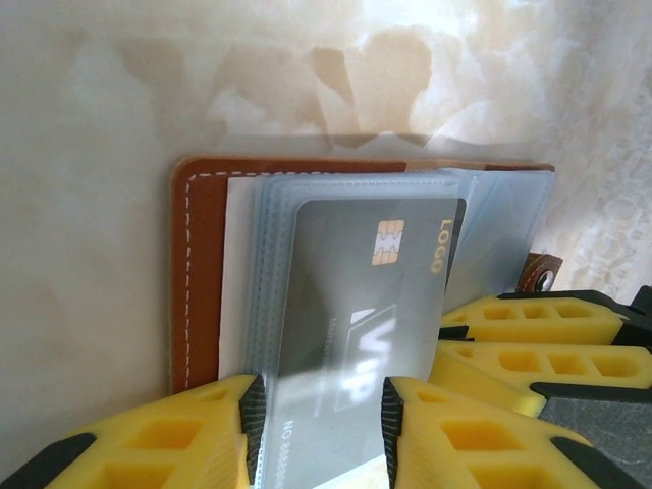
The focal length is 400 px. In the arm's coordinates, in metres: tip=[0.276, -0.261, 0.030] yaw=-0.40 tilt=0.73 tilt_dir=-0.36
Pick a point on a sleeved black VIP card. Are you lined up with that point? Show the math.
Sleeved black VIP card: at (372, 260)
Going straight down, the gripper lands at: (309, 383)
Error right in the picture ≈ 0.019 m
Error up in the picture ≈ 0.027 m
Picture right, in the arm's axes = (cos(yaw), sin(yaw)) = (cos(-0.40), sin(-0.40)) = (0.921, -0.389)
Picture up, in the arm's axes = (-sin(yaw), cos(yaw)) = (0.389, 0.921)
Move = error right × picture right + error up × picture up = 0.019 × (0.921, -0.389) + 0.027 × (0.389, 0.921) = (0.028, 0.017) m
Target = tip + move = (0.276, -0.261) + (0.028, 0.017) = (0.304, -0.244) m
Distance to move = √(0.028² + 0.017²) = 0.033 m
Lined up (within 0.02 m)? 0.033 ≥ 0.02, so no
